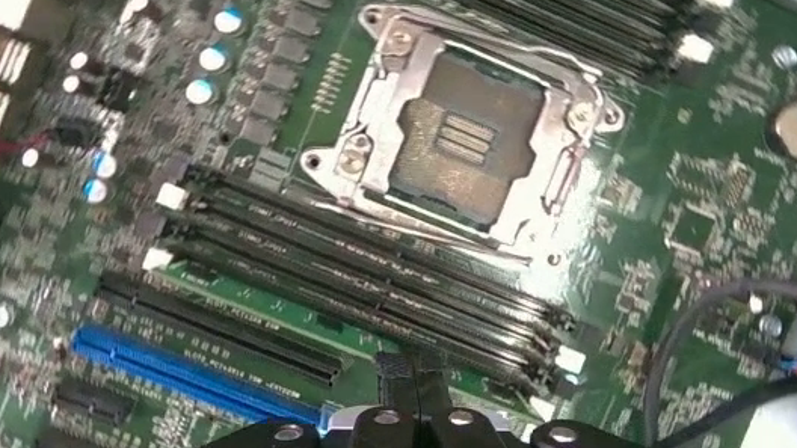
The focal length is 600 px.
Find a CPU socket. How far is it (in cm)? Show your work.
Position in the image: (470, 128)
Endpoints: (431, 239), (493, 35)
Span in pixels = √((493 - 431)² + (239 - 35)²) = 213 px
Real span ≈ 7.6 cm
Distance from the camera = focal length · real span / span in pixels = 600 · 7.6 / 213 = 21.4 cm
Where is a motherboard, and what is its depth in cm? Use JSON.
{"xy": [366, 106], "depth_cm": 20.9}
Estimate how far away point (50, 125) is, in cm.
19.3
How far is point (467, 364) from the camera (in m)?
0.215
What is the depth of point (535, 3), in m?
0.212
